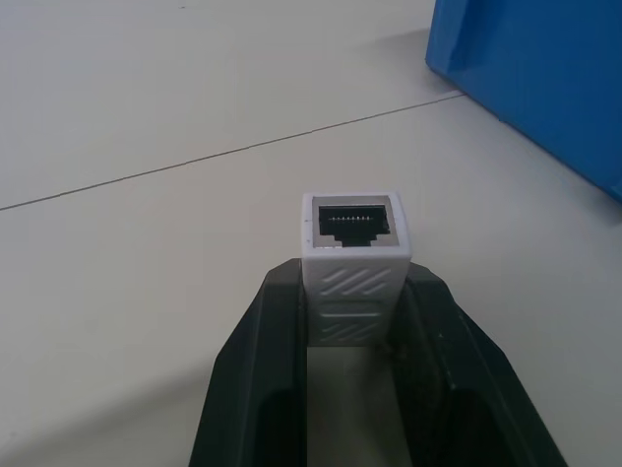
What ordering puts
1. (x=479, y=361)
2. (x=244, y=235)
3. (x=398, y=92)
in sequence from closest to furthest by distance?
(x=479, y=361), (x=244, y=235), (x=398, y=92)

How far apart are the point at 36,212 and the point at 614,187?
19.8 centimetres

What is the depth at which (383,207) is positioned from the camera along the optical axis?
0.256 ft

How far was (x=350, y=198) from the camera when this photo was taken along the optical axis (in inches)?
3.12

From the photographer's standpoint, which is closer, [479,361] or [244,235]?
[479,361]

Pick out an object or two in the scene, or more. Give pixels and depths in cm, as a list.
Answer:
- white coupler (354, 254): 7.1 cm

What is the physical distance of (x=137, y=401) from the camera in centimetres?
8.8

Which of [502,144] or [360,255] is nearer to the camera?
[360,255]

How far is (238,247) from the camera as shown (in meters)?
0.119

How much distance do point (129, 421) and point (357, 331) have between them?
0.181 feet

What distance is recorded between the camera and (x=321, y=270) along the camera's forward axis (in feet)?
0.241

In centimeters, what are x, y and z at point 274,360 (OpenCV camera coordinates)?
(-0.6, 2.0, 6.1)

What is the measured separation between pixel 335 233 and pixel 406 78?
0.491ft

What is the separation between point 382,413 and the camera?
0.085m

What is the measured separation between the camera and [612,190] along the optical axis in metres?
0.133

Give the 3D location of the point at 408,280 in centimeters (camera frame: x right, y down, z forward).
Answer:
(2.0, 0.9, 7.9)

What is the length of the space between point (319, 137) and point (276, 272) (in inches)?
3.58

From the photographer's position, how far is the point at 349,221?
7.7 centimetres
